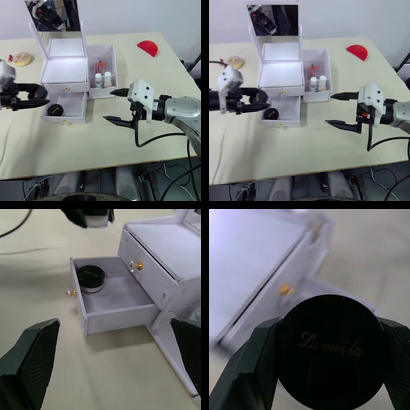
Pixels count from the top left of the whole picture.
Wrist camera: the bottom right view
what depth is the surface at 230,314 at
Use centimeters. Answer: 13.1 centimeters
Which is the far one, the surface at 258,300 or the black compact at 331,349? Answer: The surface at 258,300
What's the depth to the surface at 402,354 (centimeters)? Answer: 6.2 centimeters
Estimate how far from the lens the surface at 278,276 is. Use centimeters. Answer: 16.2 centimeters
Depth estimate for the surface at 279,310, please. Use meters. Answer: 0.181 meters
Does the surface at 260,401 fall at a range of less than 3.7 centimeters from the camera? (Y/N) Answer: N
